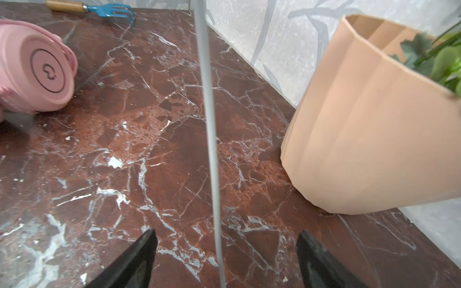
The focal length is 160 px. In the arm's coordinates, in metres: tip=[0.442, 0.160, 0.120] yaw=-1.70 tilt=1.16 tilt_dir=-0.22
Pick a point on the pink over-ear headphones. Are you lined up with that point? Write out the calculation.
Pink over-ear headphones: pixel (39, 64)
Spot straight below the gripper: (202, 261)
Gap right in the picture ≈ -0.232 m
Gap up in the picture ≈ 0.188 m
Picture right, in the arm's axes = (cos(yaw), sin(yaw)) = (cos(-1.70), sin(-1.70)) = (-0.129, -0.992)
Picture up, in the arm's axes = (-sin(yaw), cos(yaw)) = (0.992, -0.129)
Move = gap right · picture right + gap up · picture up = -0.232 · (-0.129, -0.992) + 0.188 · (0.992, -0.129) = (0.216, 0.206) m
Goal = tip + move = (0.442, 0.160) + (0.216, 0.206) = (0.658, 0.366) m
Distance to move = √(0.216² + 0.206²) = 0.298 m
Lined up (within 0.02 m)? 0.298 ≥ 0.02, so no
